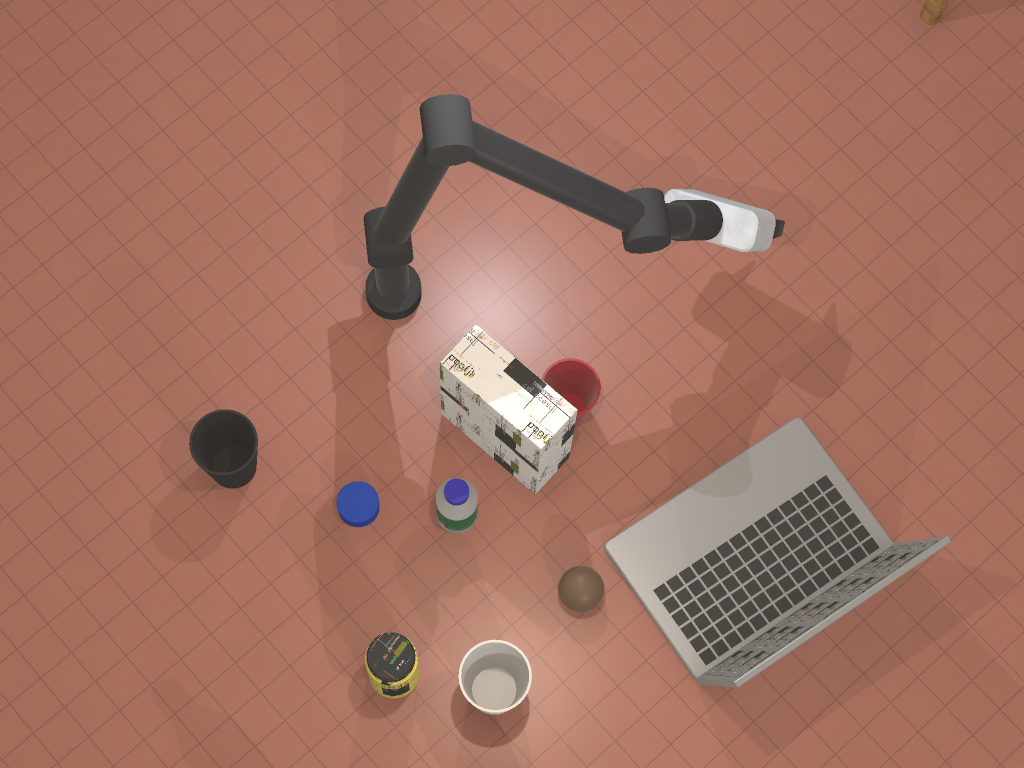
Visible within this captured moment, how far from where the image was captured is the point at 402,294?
8.326 feet

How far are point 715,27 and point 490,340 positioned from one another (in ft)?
2.081

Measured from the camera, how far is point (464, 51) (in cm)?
269.3

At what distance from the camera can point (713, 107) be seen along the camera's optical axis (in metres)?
2.676

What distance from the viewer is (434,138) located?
6.917 feet

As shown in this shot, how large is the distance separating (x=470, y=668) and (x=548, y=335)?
0.450 metres

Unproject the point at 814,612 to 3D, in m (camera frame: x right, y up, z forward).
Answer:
(0.353, -0.267, 2.360)

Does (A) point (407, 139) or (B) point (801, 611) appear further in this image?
(A) point (407, 139)

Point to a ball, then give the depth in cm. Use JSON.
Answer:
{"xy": [581, 589], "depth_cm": 241.6}

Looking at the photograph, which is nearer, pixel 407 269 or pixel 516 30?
pixel 407 269

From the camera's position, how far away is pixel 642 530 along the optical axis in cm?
248.5

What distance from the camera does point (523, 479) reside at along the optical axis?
2.491 m

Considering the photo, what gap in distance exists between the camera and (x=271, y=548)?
8.139 feet

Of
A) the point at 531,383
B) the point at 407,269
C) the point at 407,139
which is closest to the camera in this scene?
the point at 531,383

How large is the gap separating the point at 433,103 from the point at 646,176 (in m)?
0.585

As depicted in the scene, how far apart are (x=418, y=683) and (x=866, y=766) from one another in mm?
545

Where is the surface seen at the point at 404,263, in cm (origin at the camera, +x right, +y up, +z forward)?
(-12.8, 14.4, 240.5)

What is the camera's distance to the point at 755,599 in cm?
246.1
